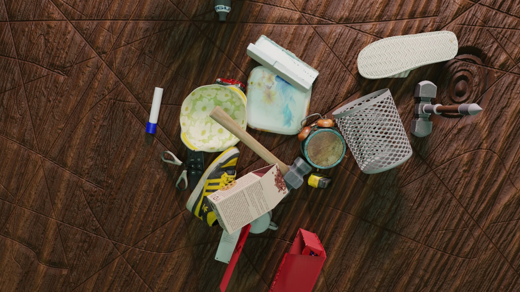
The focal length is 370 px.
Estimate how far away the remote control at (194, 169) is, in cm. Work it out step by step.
Edges: (188, 148), (191, 191)
Real size across the line of sight ≈ 12.7 cm
Size in the image = √((191 − 188)² + (191 − 148)²) = 43 px
Depth = focal length × real size / size in the image = 370 × 12.7 / 43 = 109.3 cm
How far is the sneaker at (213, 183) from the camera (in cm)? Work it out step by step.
Edges: (234, 146), (204, 222)
Real size across the line of sight ≈ 22.9 cm
Size in the image = √((234 − 204)² + (222 − 146)²) = 82 px
Depth = focal length × real size / size in the image = 370 × 22.9 / 82 = 103.3 cm
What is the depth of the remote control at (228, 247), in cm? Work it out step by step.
Edges: (240, 228), (228, 263)
Real size across the line of sight ≈ 11.2 cm
Size in the image = √((240 − 228)² + (263 − 228)²) = 37 px
Depth = focal length × real size / size in the image = 370 × 11.2 / 37 = 112.0 cm
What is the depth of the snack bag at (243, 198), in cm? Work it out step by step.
Edges: (216, 216), (283, 178)
Real size across the line of sight ≈ 20.6 cm
Size in the image = √((283 − 216)² + (216 − 178)²) = 77 px
Depth = focal length × real size / size in the image = 370 × 20.6 / 77 = 99.0 cm
